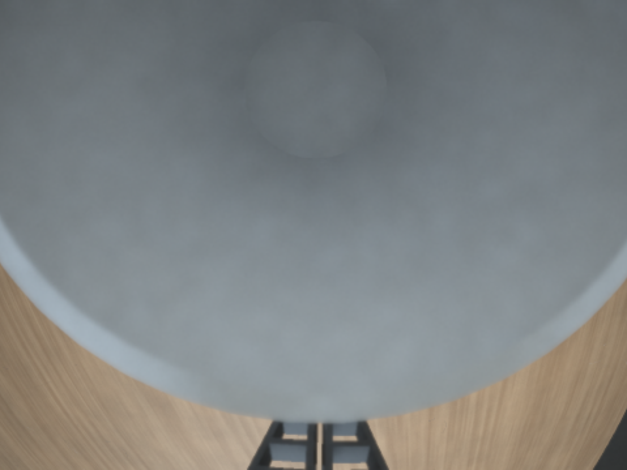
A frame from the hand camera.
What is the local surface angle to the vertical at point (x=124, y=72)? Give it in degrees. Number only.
3
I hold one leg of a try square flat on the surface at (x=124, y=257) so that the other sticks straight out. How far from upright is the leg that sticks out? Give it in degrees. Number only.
90
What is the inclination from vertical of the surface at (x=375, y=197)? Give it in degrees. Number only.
4
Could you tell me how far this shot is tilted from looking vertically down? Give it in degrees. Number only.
18
